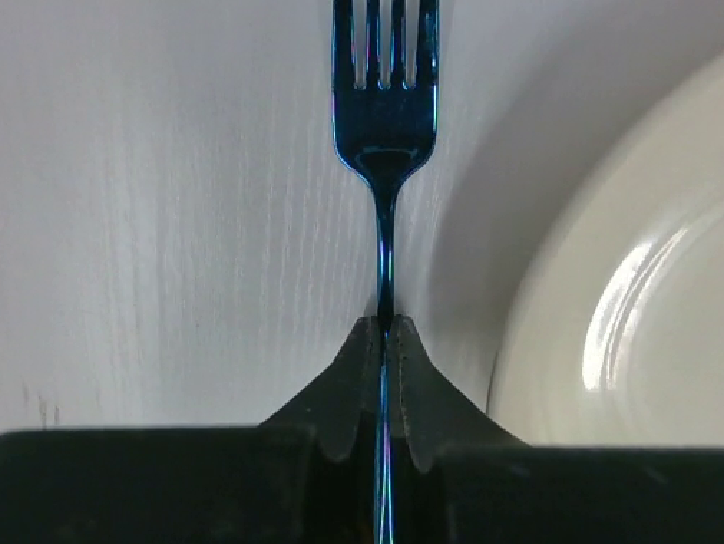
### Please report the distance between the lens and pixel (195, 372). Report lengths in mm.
154

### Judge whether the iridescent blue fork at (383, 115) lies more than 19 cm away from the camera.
no

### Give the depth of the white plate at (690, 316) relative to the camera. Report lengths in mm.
143

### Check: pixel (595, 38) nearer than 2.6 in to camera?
no

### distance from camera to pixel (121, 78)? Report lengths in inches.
4.8

